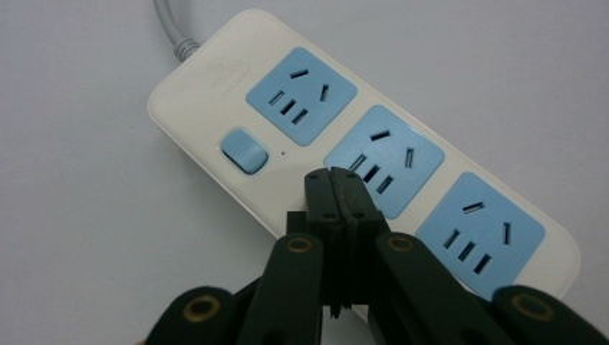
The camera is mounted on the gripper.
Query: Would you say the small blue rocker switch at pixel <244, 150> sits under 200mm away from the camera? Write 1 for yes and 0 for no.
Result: 1
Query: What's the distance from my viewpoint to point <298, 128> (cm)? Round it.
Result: ~12cm
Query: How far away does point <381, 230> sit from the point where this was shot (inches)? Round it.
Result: ~3in
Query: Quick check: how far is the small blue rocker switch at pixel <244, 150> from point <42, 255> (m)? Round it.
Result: ~0.11m
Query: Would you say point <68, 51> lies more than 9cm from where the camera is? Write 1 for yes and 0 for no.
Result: 1
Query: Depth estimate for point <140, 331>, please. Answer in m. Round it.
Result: ~0.13m
